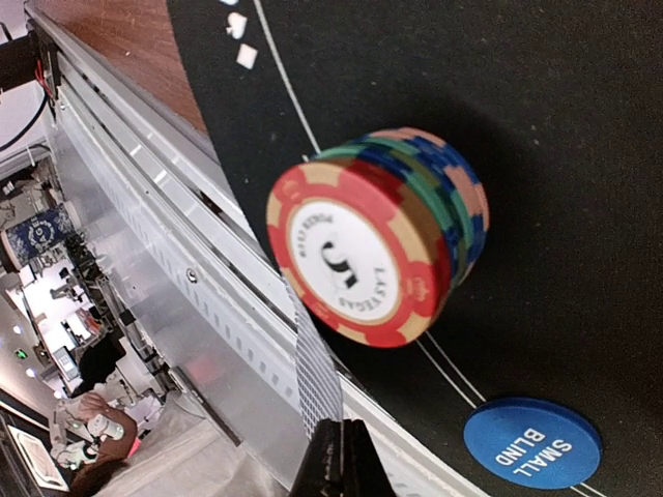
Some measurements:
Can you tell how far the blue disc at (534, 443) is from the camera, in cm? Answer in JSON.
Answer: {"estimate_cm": 8.5}
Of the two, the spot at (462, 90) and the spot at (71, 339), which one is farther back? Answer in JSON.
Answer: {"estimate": "spot at (71, 339)"}
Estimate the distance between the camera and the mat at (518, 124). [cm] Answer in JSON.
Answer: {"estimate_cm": 5.7}
